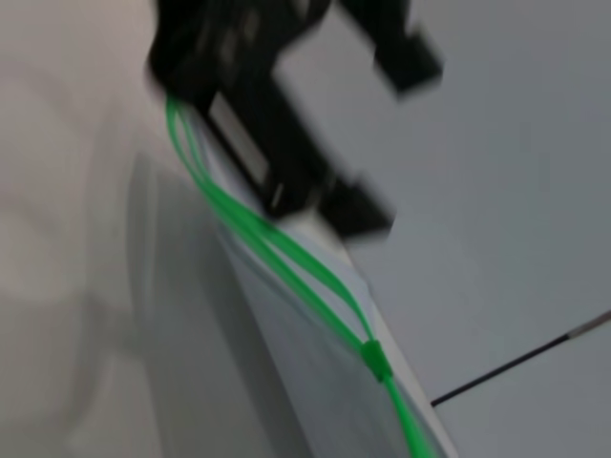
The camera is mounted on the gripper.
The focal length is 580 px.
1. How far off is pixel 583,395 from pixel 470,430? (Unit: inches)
3.4 inches.
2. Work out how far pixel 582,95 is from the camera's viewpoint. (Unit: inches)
14.2 inches.
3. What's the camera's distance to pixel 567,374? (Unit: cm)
38.0 centimetres.
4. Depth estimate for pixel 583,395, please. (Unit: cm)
37.6 centimetres.
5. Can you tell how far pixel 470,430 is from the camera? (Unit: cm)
42.5 centimetres.
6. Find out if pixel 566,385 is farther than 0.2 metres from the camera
Yep.
